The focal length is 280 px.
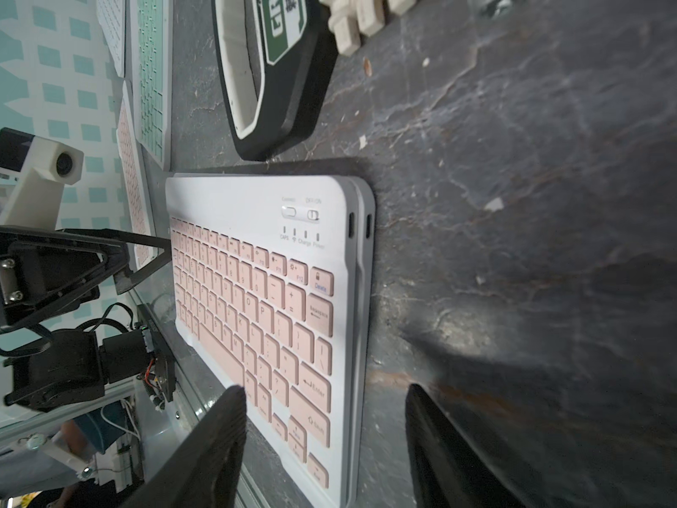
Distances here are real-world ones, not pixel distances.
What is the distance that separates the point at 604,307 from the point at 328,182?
0.086 metres

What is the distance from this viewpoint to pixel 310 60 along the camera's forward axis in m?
0.111

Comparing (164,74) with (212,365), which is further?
(164,74)

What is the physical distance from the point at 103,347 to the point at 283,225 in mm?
423

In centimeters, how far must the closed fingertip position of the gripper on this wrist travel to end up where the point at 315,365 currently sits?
3.4

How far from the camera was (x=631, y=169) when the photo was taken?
0.063m

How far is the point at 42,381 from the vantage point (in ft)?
1.060

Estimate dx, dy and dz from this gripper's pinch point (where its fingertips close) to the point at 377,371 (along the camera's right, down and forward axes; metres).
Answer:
(0.020, -0.002, 0.025)

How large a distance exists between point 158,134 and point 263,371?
282 millimetres

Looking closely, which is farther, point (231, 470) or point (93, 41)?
point (93, 41)

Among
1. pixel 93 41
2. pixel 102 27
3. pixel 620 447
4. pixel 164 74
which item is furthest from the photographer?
pixel 93 41

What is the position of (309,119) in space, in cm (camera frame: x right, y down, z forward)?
(-1.4, -5.7, 12.6)

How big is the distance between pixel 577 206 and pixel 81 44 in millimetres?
812

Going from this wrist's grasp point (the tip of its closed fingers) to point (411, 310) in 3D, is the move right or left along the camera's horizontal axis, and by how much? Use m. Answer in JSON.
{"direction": "right", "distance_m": 0.030}

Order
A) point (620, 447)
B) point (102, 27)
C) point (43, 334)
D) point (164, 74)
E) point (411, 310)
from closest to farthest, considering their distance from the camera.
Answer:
point (620, 447), point (411, 310), point (164, 74), point (43, 334), point (102, 27)

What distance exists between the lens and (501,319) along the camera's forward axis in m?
0.085

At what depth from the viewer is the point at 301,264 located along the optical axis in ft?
0.421

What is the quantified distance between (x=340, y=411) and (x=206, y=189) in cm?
16.3

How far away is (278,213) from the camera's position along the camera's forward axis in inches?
5.40

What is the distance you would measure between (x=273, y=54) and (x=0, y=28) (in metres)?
0.700

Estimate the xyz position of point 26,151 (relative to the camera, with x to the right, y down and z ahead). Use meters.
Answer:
(-0.257, -0.078, 0.219)

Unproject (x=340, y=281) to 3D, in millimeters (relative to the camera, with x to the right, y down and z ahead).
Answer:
(0, 10, 113)

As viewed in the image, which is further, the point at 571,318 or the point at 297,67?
the point at 297,67

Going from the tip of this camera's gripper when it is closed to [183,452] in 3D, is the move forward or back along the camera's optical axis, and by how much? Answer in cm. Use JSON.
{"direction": "back", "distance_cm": 3.0}

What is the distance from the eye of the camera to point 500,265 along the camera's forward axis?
84mm

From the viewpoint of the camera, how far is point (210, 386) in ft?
0.916

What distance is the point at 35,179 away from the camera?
0.219 metres
